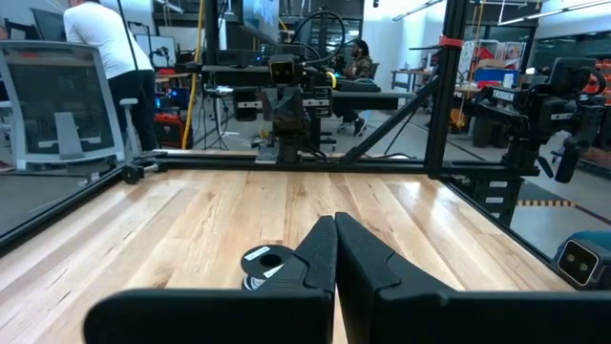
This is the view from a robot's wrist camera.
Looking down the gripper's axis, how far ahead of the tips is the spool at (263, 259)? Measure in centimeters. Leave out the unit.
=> 21.5
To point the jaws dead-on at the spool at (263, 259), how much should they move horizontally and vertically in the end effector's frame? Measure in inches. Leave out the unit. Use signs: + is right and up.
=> (-2.5, -6.5)
